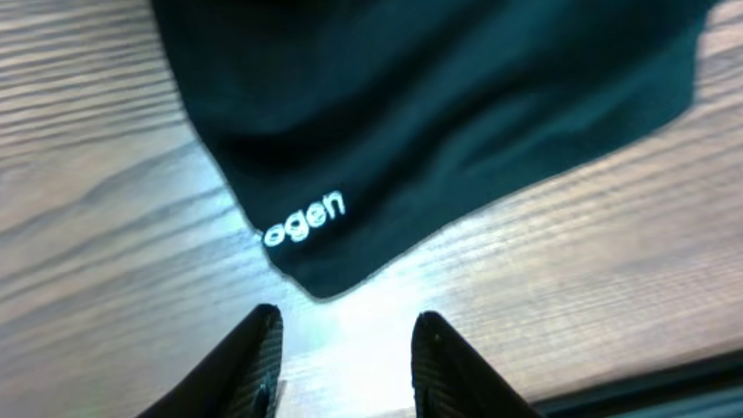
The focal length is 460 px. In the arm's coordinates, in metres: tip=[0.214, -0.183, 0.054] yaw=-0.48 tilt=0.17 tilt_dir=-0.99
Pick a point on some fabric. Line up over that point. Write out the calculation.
Fabric: at (422, 55)
Going straight down, the gripper lands at: (319, 174)
Error right in the picture ≈ 0.030 m
Error up in the picture ≈ 0.038 m
Picture right, in the arm's axes = (cos(yaw), sin(yaw)) = (cos(-0.48), sin(-0.48)) = (0.887, -0.462)
Picture up, in the arm's axes = (-sin(yaw), cos(yaw)) = (0.462, 0.887)
Move = error right × picture right + error up × picture up = 0.030 × (0.887, -0.462) + 0.038 × (0.462, 0.887) = (0.044, 0.020) m
Goal = tip + move = (0.214, -0.183) + (0.044, 0.020) = (0.258, -0.163) m
Length of the move = √(0.044² + 0.020²) = 0.048 m
Lined up already (within 0.02 m)? 0.048 ≥ 0.02, so no
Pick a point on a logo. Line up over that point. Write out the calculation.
Logo: at (310, 219)
Going straight down, the gripper lands at: (319, 174)
Error right in the picture ≈ -0.003 m
Error up in the picture ≈ -0.020 m
Picture right, in the arm's axes = (cos(yaw), sin(yaw)) = (cos(-0.48), sin(-0.48)) = (0.887, -0.462)
Picture up, in the arm's axes = (-sin(yaw), cos(yaw)) = (0.462, 0.887)
Move = error right × picture right + error up × picture up = -0.003 × (0.887, -0.462) + (-0.020) × (0.462, 0.887) = (-0.012, -0.016) m
Goal = tip + move = (0.214, -0.183) + (-0.012, -0.016) = (0.202, -0.199) m
Length of the move = √((-0.012)² + (-0.016)²) = 0.02000 m
Lined up already (within 0.02 m)? 0.02000 ≥ 0.02, so no
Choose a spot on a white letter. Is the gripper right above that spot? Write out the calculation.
White letter: at (275, 234)
Going straight down, the gripper lands at: (319, 174)
Error right in the picture ≈ -0.016 m
Error up in the picture ≈ -0.026 m
Picture right, in the arm's axes = (cos(yaw), sin(yaw)) = (cos(-0.48), sin(-0.48)) = (0.887, -0.462)
Picture up, in the arm's axes = (-sin(yaw), cos(yaw)) = (0.462, 0.887)
Move = error right × picture right + error up × picture up = -0.016 × (0.887, -0.462) + (-0.026) × (0.462, 0.887) = (-0.026, -0.016) m
Goal = tip + move = (0.214, -0.183) + (-0.026, -0.016) = (0.188, -0.199) m
Length of the move = √((-0.026)² + (-0.016)²) = 0.031 m
Lined up (within 0.02 m)? 0.031 ≥ 0.02, so no
